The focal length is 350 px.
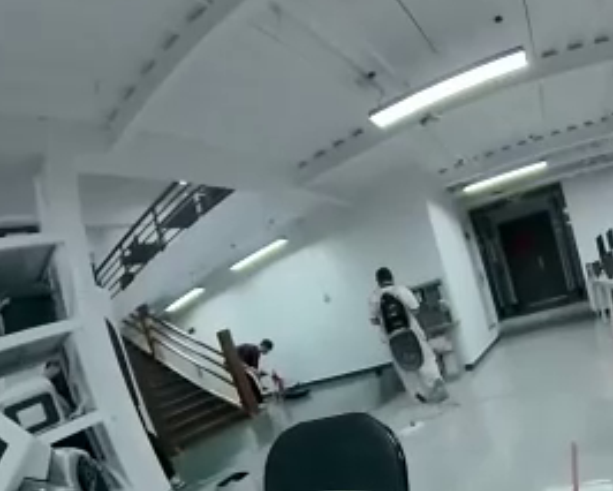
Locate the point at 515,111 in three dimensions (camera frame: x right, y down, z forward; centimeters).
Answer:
(214.0, -167.0, 363.2)

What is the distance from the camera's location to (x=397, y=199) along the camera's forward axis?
472.5 centimetres

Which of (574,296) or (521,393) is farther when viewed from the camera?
(574,296)

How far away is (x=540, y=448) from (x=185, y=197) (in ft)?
17.399

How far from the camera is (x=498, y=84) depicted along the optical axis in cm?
283.7

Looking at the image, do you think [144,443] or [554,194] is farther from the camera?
[554,194]

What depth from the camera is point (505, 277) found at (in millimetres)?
4860

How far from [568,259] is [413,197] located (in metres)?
2.529

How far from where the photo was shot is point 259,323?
589.3 cm

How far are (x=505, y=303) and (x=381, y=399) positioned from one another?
267.1 cm

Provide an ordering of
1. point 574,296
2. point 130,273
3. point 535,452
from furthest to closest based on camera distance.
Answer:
point 130,273 > point 574,296 > point 535,452

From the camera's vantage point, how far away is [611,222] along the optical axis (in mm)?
4096

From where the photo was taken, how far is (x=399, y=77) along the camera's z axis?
9.000 ft

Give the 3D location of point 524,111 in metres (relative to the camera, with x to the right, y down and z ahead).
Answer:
(2.259, -1.702, 3.629)

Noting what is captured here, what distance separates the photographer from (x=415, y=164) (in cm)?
474.6

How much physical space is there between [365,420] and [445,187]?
5029mm

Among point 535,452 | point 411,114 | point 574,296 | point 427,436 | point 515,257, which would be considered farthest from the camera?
point 515,257

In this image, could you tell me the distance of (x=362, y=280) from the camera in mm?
4842

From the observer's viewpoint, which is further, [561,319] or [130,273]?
[130,273]

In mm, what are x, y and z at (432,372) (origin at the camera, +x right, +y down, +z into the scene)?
(1171, 1187, 3087)

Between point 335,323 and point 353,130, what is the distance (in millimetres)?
2617

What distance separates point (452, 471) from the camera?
155.9cm

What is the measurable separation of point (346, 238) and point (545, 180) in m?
3.057
